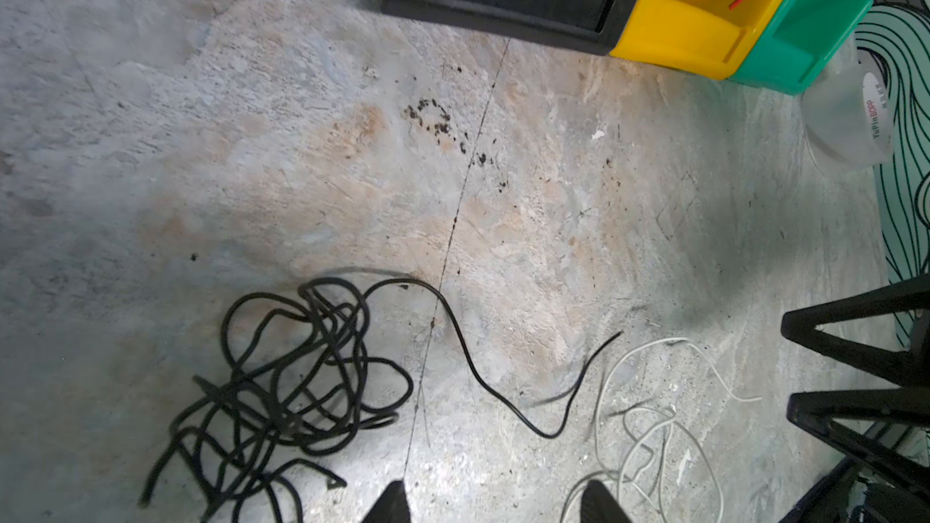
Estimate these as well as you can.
1. A puck slides from the yellow bin seen at (x=686, y=31) horizontally toward the right border of the image. Will it go over the image's central vertical line?
No
2. Before grasping, the arm should get the yellow bin seen at (x=686, y=31) into the image centre. Should the camera yaw right or left?
Right
